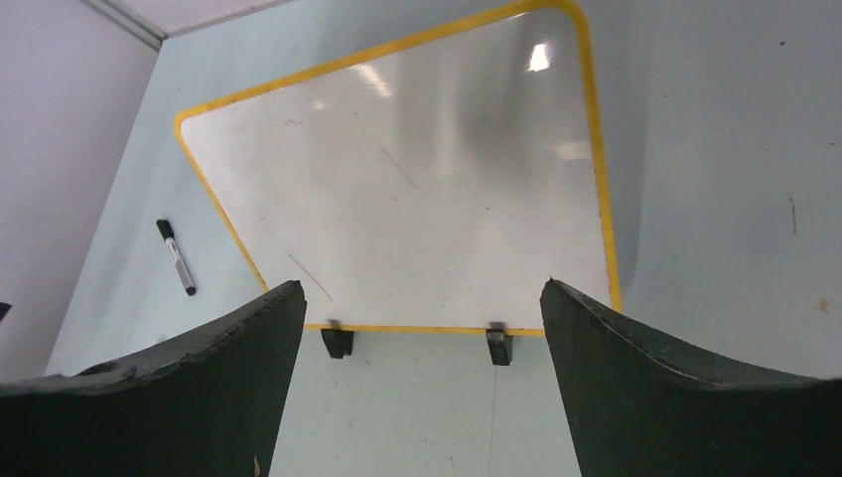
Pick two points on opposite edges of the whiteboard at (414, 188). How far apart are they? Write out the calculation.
Actual size ≈ 20.6 cm
Edge pixels: (372, 49), (459, 331)
Apparent size = sqrt((459 - 372)^2 + (331 - 49)^2) = 295 px
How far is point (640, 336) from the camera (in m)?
0.091
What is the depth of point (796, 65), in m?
0.296
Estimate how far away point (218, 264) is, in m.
0.514
